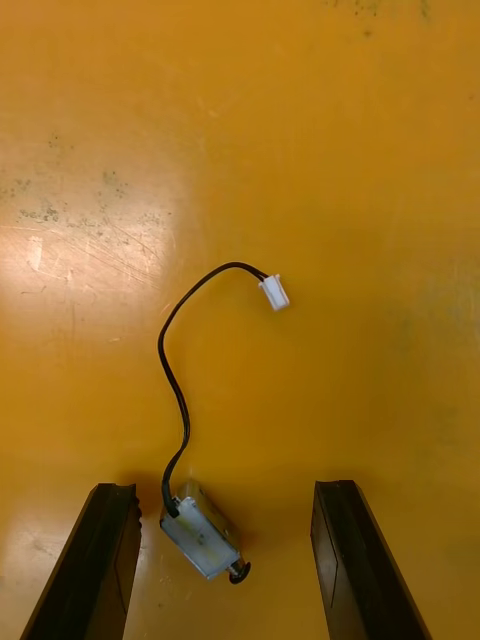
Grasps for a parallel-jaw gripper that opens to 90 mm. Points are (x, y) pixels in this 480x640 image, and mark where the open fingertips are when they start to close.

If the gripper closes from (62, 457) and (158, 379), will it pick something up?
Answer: No

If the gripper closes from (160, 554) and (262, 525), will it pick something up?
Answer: Yes

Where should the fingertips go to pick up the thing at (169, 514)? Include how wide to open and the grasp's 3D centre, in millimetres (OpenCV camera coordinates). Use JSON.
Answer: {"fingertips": [[154, 559], [249, 482]], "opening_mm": 34, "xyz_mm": [-8, 57, 106]}

